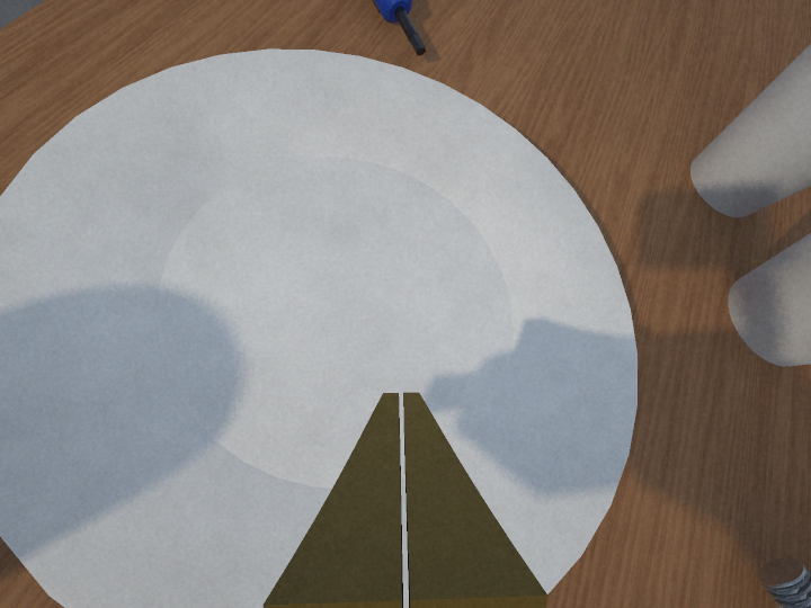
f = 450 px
| the plate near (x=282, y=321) left-right offset from the gripper axis | Left 4.5 centimeters |
| end effector to the plate axial | 7.1 centimeters |
| horizontal and vertical gripper correction for the cup near (x=762, y=148) | Right 18.7 centimeters, up 4.4 centimeters |
| the cup near (x=762, y=148) range from camera | 23.0 centimeters |
| gap fingertips point (x=142, y=188) | 13.9 centimeters |
| point (x=807, y=511) along-axis offset from the gripper tips | 5.8 centimeters |
| point (x=310, y=172) axial distance ahead of gripper | 12.4 centimeters |
| end effector lateral offset to point (x=807, y=511) | Right 18.5 centimeters |
